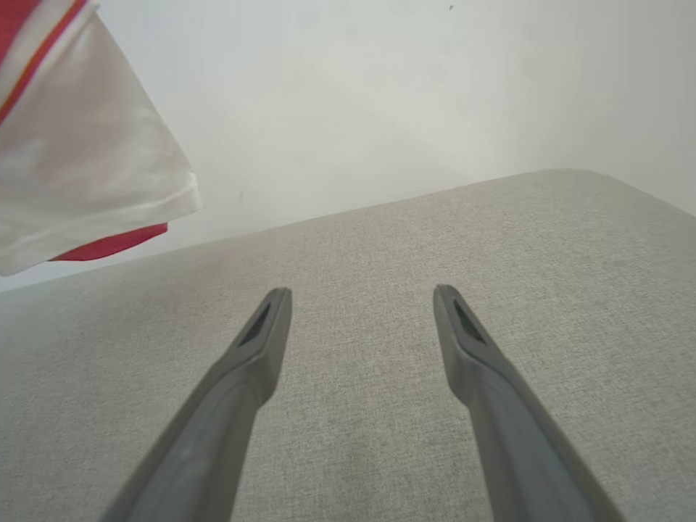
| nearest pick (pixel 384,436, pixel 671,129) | pixel 384,436 |
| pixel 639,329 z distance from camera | 8.0 inches |
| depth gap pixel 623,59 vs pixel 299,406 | 13.3 inches |
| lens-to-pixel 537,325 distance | 8.7 inches |
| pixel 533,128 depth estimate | 23.4 inches |
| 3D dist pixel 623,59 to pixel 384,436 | 27.4 inches |
